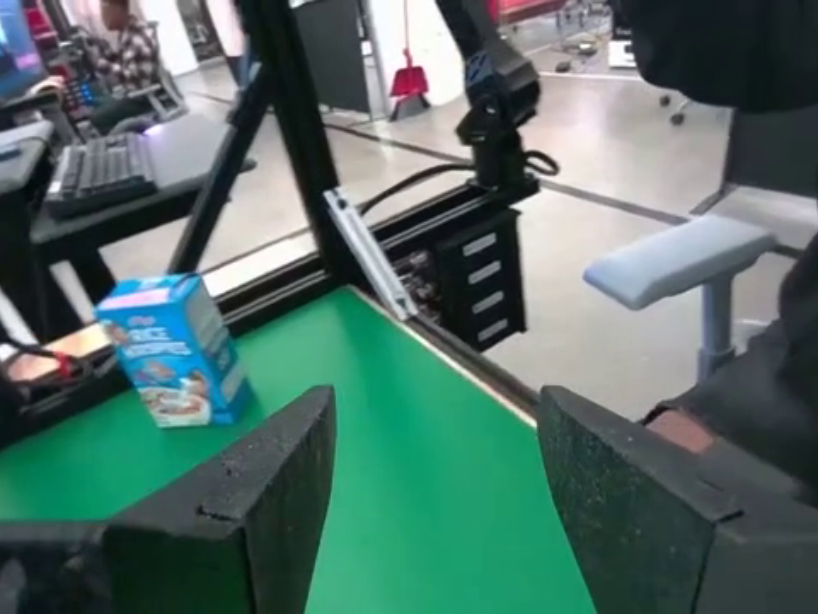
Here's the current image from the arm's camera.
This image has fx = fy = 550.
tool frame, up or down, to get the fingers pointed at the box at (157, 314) It's down in the gripper's frame.
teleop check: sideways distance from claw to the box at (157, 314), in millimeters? Roughly 177 mm left.
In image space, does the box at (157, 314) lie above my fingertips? Yes.
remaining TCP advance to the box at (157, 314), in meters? 0.273 m from the fingertips.
